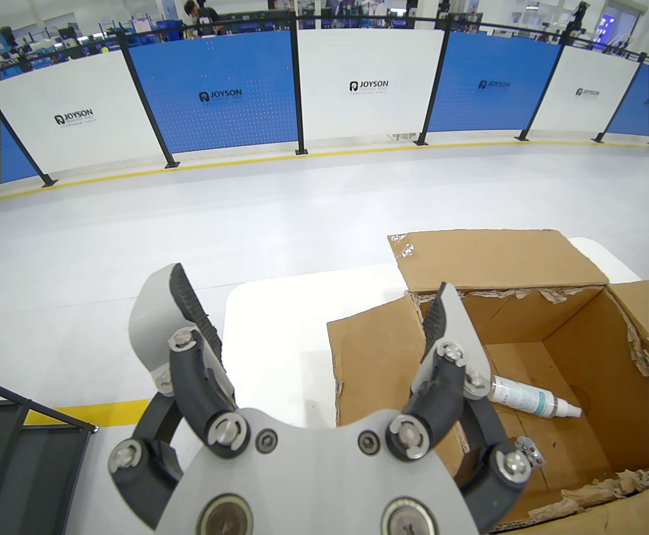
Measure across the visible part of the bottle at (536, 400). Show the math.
Real size ≈ 3.8 cm
Edge pixels: (532, 414), (540, 388)
Size in the image = √((540 - 532)² + (414 - 388)²) = 27 px
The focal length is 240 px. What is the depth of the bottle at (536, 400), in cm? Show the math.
Distance = focal length × real size / size in the image = 240 × 3.8 / 27 = 33.8 cm
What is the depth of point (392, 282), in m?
0.528
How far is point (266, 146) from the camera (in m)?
2.656
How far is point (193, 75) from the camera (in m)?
2.082
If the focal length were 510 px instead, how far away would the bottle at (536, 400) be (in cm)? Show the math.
Distance = focal length × real size / size in the image = 510 × 3.8 / 27 = 71.8 cm
